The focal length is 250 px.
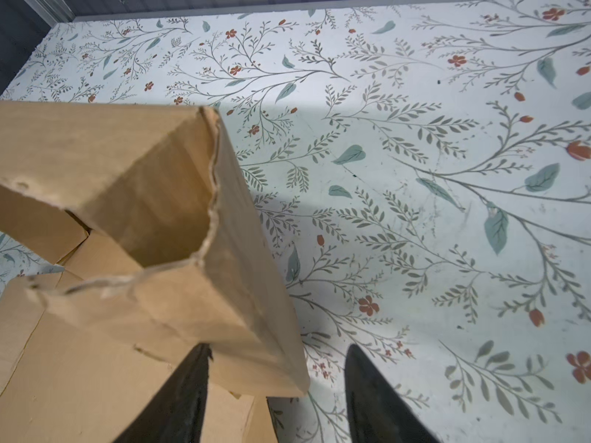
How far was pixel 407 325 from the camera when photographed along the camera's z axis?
196 millimetres

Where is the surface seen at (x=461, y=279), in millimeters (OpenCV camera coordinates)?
(124, 41, 200)

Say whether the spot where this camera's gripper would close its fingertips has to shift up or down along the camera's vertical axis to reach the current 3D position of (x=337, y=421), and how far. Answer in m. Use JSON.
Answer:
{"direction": "down", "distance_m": 0.086}

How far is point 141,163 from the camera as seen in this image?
0.210 feet

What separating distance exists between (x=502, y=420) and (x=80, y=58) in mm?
727

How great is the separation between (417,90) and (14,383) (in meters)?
0.502

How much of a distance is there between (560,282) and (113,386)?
0.362m

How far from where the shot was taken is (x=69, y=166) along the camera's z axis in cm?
6.8

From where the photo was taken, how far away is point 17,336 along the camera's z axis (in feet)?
0.834

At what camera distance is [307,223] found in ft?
0.783

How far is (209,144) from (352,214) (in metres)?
0.174

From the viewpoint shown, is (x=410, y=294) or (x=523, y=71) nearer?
(x=410, y=294)

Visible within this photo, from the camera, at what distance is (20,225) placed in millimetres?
219

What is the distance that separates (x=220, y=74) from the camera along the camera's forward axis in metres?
0.336

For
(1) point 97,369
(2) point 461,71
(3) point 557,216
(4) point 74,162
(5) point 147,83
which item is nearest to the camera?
(4) point 74,162

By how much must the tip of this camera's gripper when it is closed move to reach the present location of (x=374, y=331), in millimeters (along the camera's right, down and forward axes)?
(69, 31, 104)

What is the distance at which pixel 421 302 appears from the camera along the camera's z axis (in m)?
0.200

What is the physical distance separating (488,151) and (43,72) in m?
0.743

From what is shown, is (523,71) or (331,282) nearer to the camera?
(331,282)

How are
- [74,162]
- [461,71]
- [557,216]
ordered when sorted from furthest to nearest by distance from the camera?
[461,71] → [557,216] → [74,162]

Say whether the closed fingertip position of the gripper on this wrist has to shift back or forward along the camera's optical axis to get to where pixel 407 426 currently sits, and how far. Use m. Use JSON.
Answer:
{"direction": "back", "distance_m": 0.032}

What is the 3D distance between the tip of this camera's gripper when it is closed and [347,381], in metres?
0.031

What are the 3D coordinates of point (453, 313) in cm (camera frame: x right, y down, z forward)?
(11.4, 6.3, 19.4)

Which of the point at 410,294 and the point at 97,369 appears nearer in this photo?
the point at 410,294

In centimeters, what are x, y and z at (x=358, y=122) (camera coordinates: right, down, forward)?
(6.5, -9.7, 26.4)

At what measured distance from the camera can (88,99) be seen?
0.386 meters

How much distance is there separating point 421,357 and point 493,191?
0.138 m
